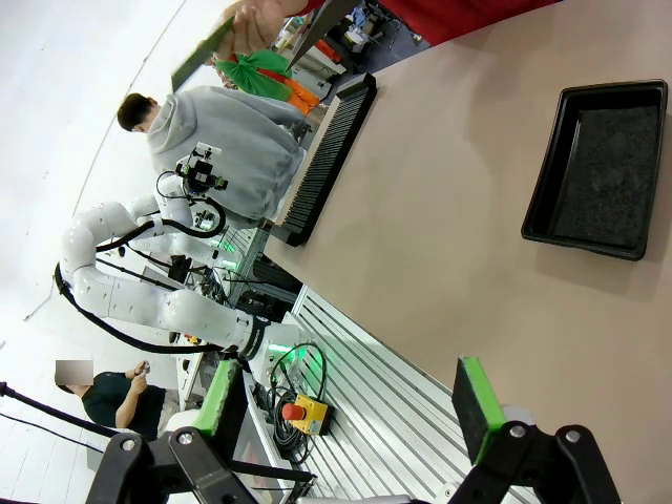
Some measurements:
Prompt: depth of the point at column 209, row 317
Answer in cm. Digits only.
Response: 94.0

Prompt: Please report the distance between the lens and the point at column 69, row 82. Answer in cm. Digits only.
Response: 374.0

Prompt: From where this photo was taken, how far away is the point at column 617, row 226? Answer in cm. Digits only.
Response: 26.9

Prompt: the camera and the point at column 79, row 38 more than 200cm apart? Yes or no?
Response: yes

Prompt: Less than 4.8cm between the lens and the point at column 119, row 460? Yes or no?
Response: no

